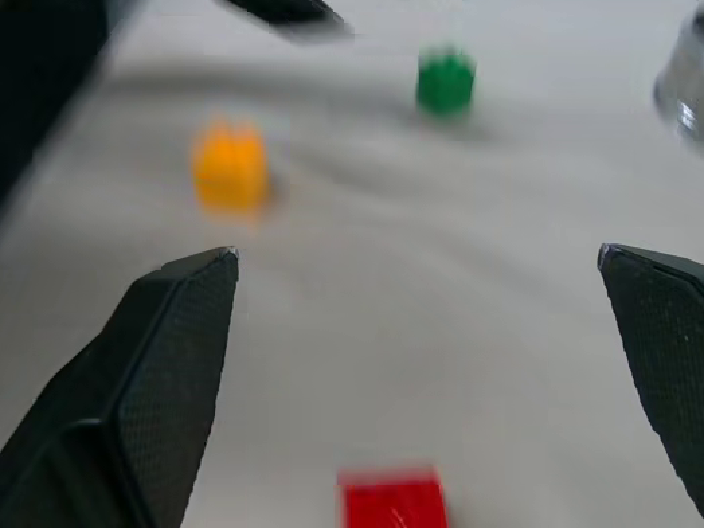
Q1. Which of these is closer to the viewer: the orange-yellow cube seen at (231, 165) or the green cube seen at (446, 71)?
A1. The orange-yellow cube.

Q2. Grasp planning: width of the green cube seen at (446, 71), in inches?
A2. ~1.6 in.

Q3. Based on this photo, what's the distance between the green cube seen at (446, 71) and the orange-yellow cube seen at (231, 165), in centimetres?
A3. ~17.3 cm.

